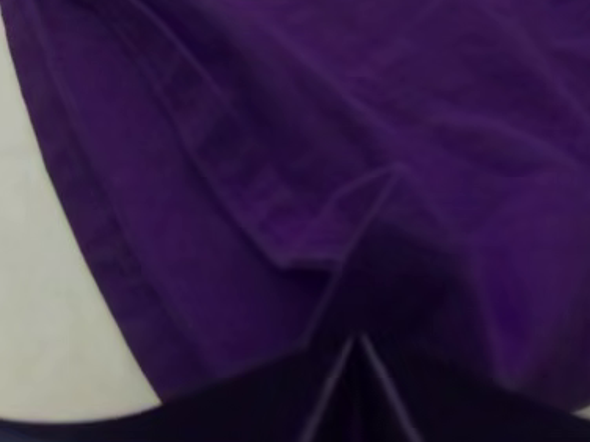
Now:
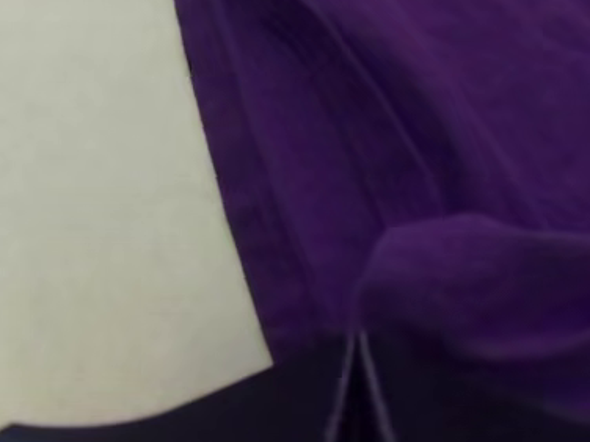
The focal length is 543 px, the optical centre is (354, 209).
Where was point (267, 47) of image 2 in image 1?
[72, 21]
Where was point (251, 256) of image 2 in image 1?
[68, 202]
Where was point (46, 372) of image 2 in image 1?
out of view
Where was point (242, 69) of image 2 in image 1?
[50, 45]
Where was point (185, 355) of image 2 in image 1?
[21, 304]
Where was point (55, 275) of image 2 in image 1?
out of view
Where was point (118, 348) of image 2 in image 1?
out of view
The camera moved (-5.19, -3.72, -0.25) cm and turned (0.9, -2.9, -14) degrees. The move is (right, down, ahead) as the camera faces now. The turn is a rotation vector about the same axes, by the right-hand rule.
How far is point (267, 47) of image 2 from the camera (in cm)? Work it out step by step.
In image 1: (72, 21)
Lens distortion: too large to triangulate
Depth ≈ 20.5 cm
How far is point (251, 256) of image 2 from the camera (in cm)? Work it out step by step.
In image 1: (68, 202)
Lens distortion: too large to triangulate
Depth ≈ 17.2 cm
